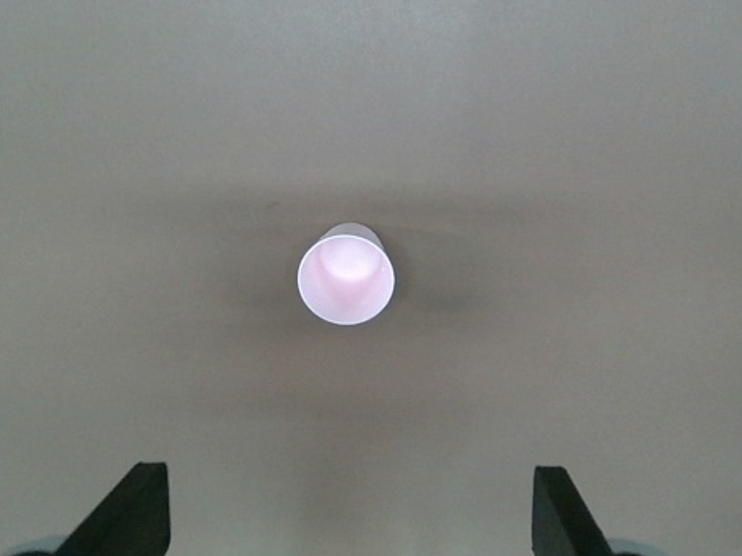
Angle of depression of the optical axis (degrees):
71 degrees
